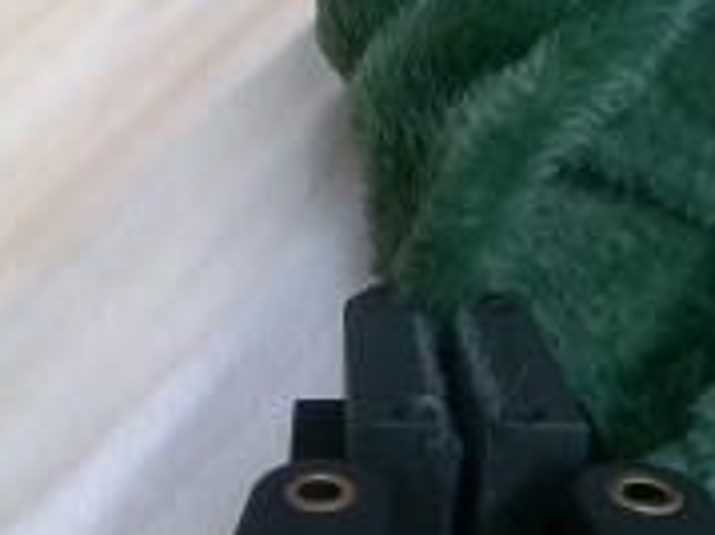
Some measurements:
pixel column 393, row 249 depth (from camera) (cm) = 12
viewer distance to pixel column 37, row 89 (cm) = 16
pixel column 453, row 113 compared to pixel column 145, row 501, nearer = pixel column 453, row 113
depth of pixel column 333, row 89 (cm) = 16
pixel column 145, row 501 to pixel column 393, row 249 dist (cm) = 5
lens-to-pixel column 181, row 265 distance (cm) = 15
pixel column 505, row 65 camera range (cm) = 10
